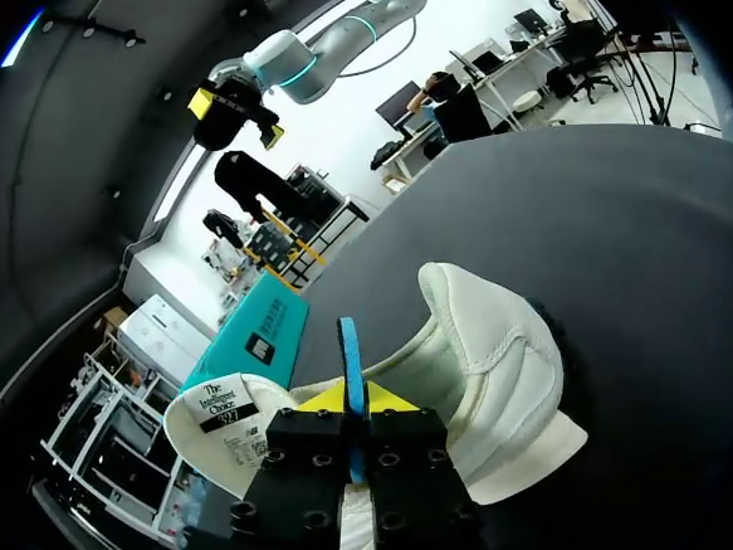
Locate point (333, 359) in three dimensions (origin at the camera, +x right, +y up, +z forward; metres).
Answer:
(-0.049, -0.127, 0.384)

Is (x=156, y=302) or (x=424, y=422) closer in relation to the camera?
(x=424, y=422)

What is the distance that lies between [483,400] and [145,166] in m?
3.924

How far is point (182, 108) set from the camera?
213.0 centimetres

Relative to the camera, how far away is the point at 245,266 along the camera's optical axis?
10.665 feet

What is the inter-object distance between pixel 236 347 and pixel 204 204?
3.407 metres

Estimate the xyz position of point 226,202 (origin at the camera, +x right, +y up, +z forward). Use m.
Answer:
(-1.786, 0.953, 2.998)

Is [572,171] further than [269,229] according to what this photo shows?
No

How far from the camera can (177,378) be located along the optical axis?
7.153ft

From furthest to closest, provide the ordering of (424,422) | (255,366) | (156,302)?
(156,302) → (255,366) → (424,422)

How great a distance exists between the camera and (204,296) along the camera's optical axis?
321.4 centimetres

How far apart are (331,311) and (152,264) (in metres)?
3.579

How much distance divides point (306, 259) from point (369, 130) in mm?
1764

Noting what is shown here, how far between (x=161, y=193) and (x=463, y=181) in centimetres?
355.9

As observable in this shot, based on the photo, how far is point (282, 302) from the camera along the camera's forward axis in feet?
2.057

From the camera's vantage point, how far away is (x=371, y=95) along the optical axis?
2599 millimetres

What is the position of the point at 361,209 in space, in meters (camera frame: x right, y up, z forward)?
(-0.053, 0.723, 2.883)

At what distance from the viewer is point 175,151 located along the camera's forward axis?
2356 millimetres

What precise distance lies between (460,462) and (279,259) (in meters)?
2.922

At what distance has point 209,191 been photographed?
293.6cm

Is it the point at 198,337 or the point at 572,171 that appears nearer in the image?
the point at 572,171

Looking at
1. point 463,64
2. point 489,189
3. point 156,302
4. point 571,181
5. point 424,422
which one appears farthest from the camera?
point 156,302

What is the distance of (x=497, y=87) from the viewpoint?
8.337 feet
